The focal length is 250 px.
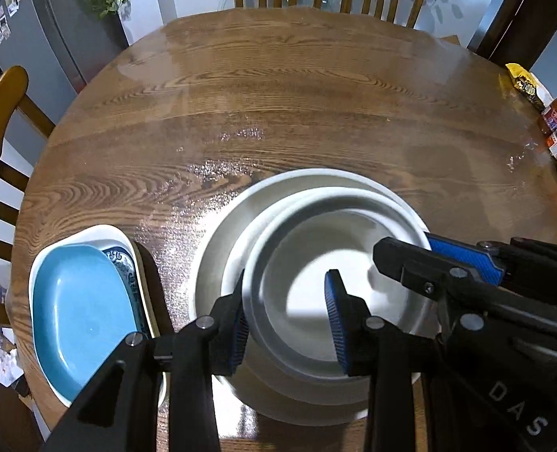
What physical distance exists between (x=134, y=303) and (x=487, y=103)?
0.54 m

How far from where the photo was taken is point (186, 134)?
215 millimetres

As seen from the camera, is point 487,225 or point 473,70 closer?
point 487,225

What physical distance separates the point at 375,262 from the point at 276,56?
29.0 cm

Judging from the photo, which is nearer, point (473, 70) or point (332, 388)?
point (332, 388)

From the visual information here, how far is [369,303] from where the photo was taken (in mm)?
119

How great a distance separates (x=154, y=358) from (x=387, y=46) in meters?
0.47

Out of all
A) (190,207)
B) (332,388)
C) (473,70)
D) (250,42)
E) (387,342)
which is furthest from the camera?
(473,70)

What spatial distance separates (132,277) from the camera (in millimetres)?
158

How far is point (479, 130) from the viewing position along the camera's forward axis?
237 millimetres

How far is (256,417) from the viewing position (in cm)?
13.6

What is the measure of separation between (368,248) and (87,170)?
0.924 ft

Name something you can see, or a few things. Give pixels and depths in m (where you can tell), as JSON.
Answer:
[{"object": "blue plate", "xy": [79, 313]}, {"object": "larger white bowl", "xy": [230, 233], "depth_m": 0.125}, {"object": "wooden table", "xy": [294, 94], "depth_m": 0.236}, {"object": "white dish", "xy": [94, 231], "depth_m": 0.152}]

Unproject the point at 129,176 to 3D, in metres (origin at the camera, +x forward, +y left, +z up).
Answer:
(0.200, 0.145, 0.045)

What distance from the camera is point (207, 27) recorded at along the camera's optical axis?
0.30 meters

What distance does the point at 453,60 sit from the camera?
307mm

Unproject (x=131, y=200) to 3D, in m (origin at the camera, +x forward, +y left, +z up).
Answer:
(0.191, 0.134, 0.022)

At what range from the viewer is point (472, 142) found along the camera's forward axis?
0.23 m
